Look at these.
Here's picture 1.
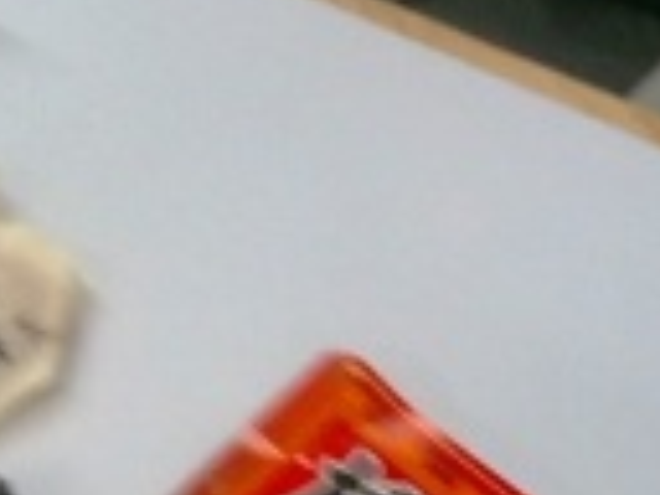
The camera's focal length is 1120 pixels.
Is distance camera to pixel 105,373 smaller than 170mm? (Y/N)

N

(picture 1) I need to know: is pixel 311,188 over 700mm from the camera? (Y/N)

N

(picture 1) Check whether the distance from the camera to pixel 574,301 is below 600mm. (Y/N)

Y

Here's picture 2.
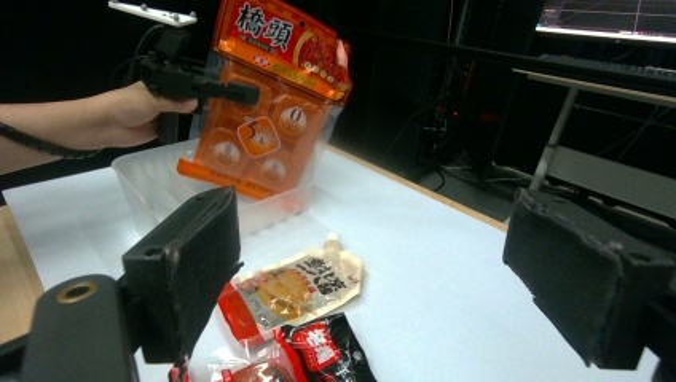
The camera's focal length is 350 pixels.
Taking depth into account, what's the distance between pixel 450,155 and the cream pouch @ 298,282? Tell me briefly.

roughly 1932mm

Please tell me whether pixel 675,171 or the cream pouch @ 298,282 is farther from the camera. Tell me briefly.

It would be pixel 675,171.

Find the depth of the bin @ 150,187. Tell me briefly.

465mm or so.

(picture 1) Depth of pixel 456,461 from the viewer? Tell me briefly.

It's 295mm away.

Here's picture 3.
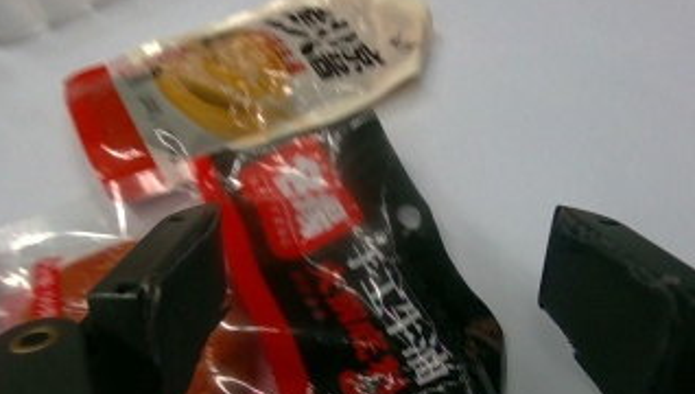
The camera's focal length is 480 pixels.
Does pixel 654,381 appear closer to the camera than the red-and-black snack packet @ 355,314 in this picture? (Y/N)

Y

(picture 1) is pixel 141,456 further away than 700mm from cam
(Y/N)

N

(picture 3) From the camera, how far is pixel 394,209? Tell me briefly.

Maybe 154mm.

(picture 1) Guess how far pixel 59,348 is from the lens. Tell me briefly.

It's 332mm away.

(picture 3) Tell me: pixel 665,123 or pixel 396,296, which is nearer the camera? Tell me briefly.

Pixel 396,296 is nearer.

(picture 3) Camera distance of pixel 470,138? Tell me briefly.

About 193mm from the camera.

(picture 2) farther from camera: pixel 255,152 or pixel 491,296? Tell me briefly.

That's pixel 255,152.

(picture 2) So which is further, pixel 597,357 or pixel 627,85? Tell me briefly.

Pixel 627,85 is farther.

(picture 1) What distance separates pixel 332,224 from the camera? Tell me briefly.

Its depth is about 411mm.

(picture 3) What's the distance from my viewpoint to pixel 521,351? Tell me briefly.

I'd estimate 138mm.

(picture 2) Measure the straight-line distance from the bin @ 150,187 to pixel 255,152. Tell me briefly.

That's roughly 149mm.

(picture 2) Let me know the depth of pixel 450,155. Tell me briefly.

About 2124mm.

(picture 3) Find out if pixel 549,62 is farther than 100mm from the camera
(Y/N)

Y

